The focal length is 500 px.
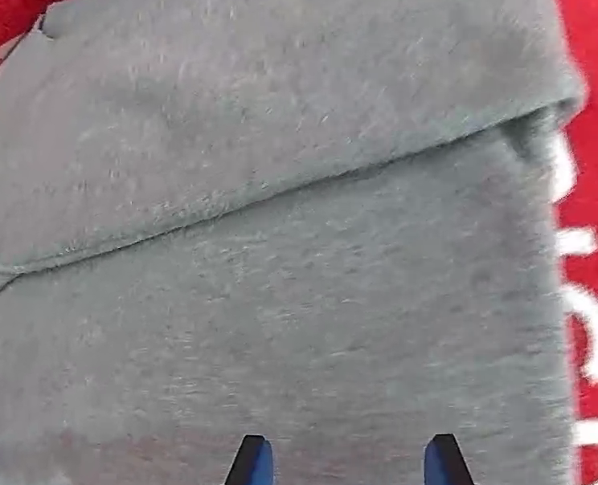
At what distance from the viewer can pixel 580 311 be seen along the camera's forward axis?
0.123 m

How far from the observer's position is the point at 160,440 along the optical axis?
0.190 meters

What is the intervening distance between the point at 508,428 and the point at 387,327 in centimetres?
4.8

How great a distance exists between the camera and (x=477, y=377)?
13.1 cm

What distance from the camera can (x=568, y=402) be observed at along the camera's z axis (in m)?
0.119

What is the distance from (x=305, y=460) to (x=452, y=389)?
0.186 ft

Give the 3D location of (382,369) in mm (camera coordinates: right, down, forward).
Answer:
(25, 39, 146)

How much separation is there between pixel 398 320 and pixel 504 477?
5.7cm

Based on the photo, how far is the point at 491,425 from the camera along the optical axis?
12.7cm

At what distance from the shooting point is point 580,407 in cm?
12.0

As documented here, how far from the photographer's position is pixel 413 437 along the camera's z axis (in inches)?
5.46

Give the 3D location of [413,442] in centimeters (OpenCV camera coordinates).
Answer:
(3.4, 6.0, 13.9)

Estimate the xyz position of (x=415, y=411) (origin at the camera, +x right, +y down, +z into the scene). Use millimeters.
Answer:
(35, 50, 139)

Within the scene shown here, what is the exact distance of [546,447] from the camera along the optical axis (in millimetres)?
119

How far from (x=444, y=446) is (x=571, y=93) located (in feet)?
0.345

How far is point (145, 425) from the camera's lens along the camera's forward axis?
0.195m
